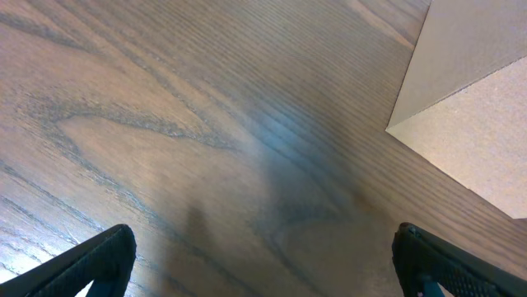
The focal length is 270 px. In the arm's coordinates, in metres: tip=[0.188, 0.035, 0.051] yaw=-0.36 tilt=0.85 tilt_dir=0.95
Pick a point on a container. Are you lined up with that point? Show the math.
Container: at (473, 131)
Where the gripper would land, going straight down: (228, 248)
Gap right in the image ~ 0.147 m
Gap up in the image ~ 0.072 m
Image right, in the arm's axes = (cos(yaw), sin(yaw)) = (cos(-0.36), sin(-0.36)) = (0.936, -0.352)
Image up, in the arm's axes = (-sin(yaw), cos(yaw)) = (0.352, 0.936)
Move = gap right * image right + gap up * image up = 0.147 * (0.936, -0.352) + 0.072 * (0.352, 0.936) = (0.163, 0.016) m
Goal = tip + move = (0.188, 0.035) + (0.163, 0.016) = (0.351, 0.051) m
Length of the move = sqrt(0.163**2 + 0.016**2) = 0.164 m
Lined up (within 0.02 m)? 0.164 >= 0.02, so no
